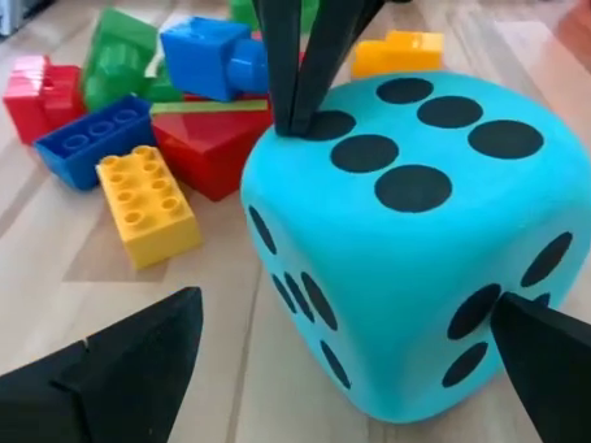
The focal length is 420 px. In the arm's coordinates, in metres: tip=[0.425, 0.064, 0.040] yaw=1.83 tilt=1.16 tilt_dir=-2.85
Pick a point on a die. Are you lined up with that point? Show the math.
Die: at (420, 208)
Going straight down, the gripper lands at: (350, 307)
Error right in the image ≈ 0.015 m
Error up in the image ≈ 0.003 m
Image right, in the arm's axes = (cos(yaw), sin(yaw)) = (cos(1.83), sin(1.83)) = (-0.256, 0.967)
Image up, in the arm's axes = (-sin(yaw), cos(yaw)) = (-0.967, -0.256)
Move = error right × image right + error up × image up = 0.015 × (-0.256, 0.967) + 0.003 × (-0.967, -0.256) = (-0.007, 0.014) m
Target = tip + move = (0.425, 0.064) + (-0.007, 0.014) = (0.418, 0.078) m
Length of the move = √((-0.007)² + 0.014²) = 0.016 m
Lined up (within 0.02 m)? 0.016 < 0.02, so yes
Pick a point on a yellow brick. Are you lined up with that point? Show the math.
Yellow brick: at (151, 212)
Going straight down, the gripper lands at: (350, 307)
Error right in the image ≈ -0.083 m
Error up in the image ≈ 0.077 m
Image right, in the arm's axes = (cos(yaw), sin(yaw)) = (cos(1.83), sin(1.83)) = (-0.256, 0.967)
Image up, in the arm's axes = (-sin(yaw), cos(yaw)) = (-0.967, -0.256)
Move = error right × image right + error up × image up = -0.083 × (-0.256, 0.967) + 0.077 × (-0.967, -0.256) = (-0.053, -0.100) m
Target = tip + move = (0.425, 0.064) + (-0.053, -0.100) = (0.372, -0.036) m
Length of the move = √((-0.053)² + (-0.100)²) = 0.113 m
Lined up (within 0.02 m)? 0.113 ≥ 0.02, so no
